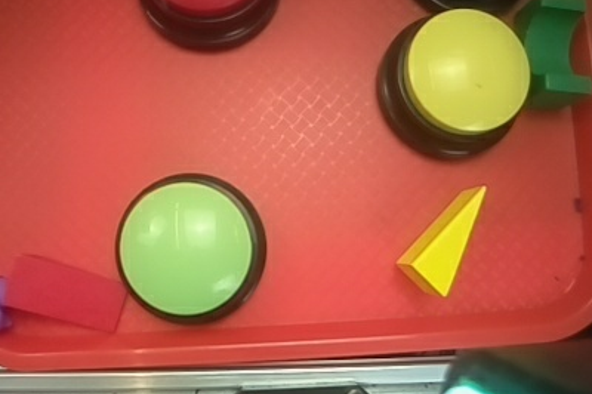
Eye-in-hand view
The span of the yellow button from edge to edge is 0.070 metres.
